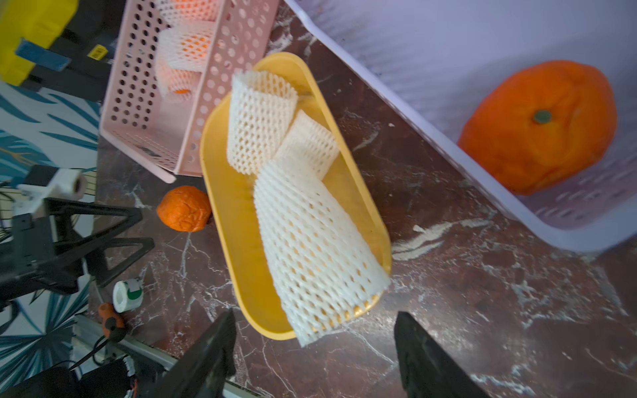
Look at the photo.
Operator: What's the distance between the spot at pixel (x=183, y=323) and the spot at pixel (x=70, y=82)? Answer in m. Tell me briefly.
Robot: The distance from the spot at pixel (x=183, y=323) to the spot at pixel (x=70, y=82) is 0.568 meters.
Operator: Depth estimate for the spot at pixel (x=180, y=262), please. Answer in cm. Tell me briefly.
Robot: From where the picture was taken, the spot at pixel (x=180, y=262) is about 38.7 centimeters away.
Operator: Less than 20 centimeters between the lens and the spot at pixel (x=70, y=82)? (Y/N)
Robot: N.
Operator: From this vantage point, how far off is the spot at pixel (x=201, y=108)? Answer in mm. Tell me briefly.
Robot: The range from the camera to the spot at pixel (x=201, y=108) is 264 millimeters.
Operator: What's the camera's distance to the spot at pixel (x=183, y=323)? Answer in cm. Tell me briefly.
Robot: Looking through the camera, the spot at pixel (x=183, y=323) is about 37.3 centimeters away.
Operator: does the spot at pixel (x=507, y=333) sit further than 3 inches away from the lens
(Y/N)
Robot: Y.
